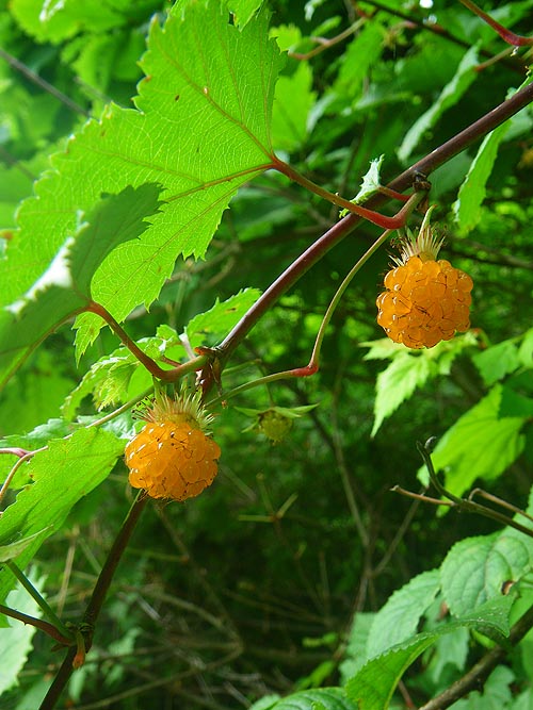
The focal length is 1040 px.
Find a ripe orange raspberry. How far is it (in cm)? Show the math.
Pixel: (423, 294)
Edges: (422, 347), (429, 210)
Apparent size = √((429 - 422)² + (347 - 210)²) = 137 px
Actual size ≈ 2.1 cm
Distance from the camera = focal length · actual size / apparent size = 1040 · 2.1 / 137 = 15.9 cm
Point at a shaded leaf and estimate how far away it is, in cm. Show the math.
Pixel: (441, 102)
Edges: (399, 158), (477, 49)
Apparent size = √((477 - 399)² + (158 - 49)²) = 134 px
Actual size ≈ 3.2 cm
Distance from the camera = focal length · actual size / apparent size = 1040 · 3.2 / 134 = 24.8 cm
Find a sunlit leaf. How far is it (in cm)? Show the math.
Pixel: (402, 612)
Edges: (368, 655), (437, 570)
Apparent size = √((437 - 368)² + (655 - 570)²) = 109 px
Actual size ≈ 2.5 cm
Distance from the camera = focal length · actual size / apparent size = 1040 · 2.5 / 109 = 23.9 cm
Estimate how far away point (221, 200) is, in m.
0.17
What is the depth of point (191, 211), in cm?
16.9
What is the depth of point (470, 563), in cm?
21.7
